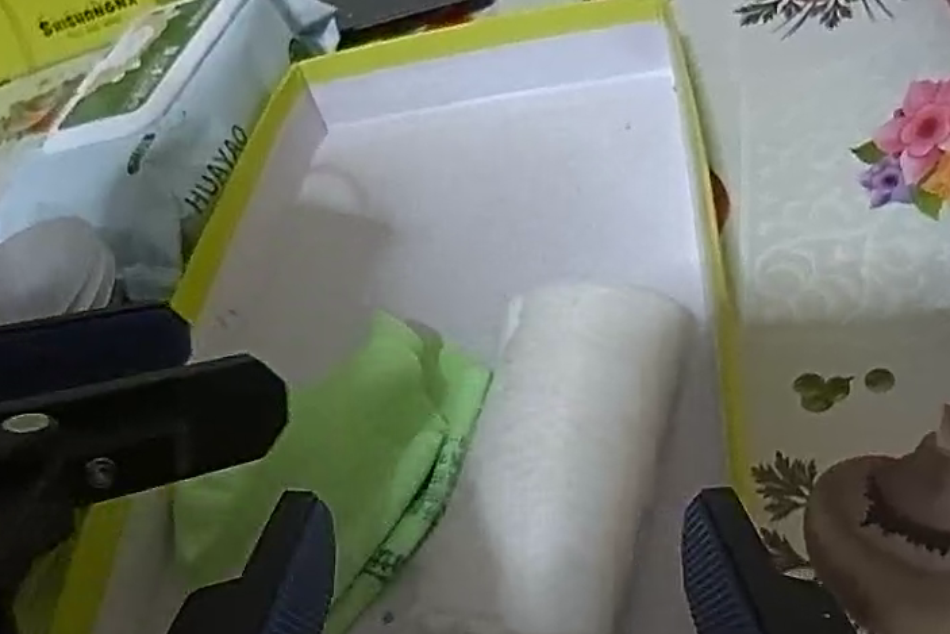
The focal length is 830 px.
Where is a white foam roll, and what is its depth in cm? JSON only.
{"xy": [522, 573], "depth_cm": 15.4}
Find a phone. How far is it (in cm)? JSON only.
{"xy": [387, 0], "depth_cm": 41.1}
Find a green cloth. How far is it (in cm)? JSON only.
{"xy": [372, 440], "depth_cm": 19.9}
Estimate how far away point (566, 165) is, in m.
0.284
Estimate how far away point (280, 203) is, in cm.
29.8
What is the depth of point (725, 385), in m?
0.172
